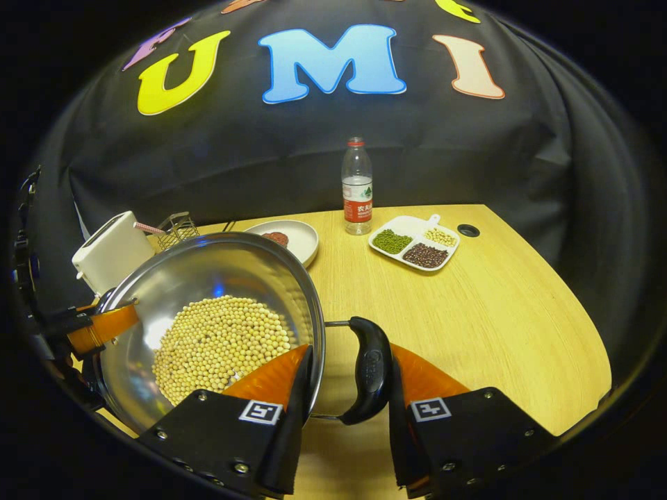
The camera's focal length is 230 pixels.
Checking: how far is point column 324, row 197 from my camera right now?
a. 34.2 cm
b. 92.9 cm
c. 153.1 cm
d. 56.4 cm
d. 56.4 cm
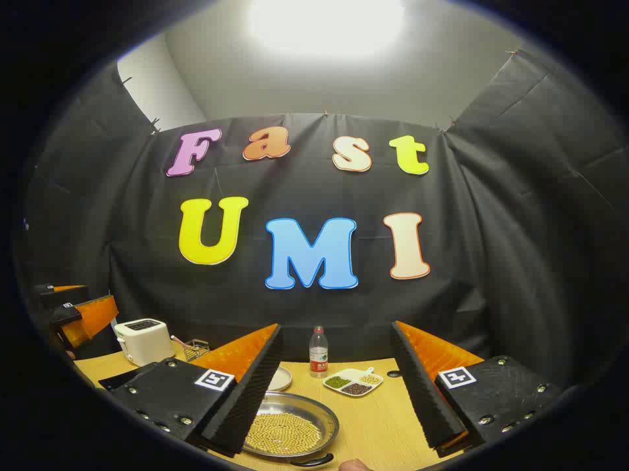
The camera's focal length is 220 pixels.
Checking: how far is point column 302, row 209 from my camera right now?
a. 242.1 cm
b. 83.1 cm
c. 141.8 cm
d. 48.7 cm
b. 83.1 cm
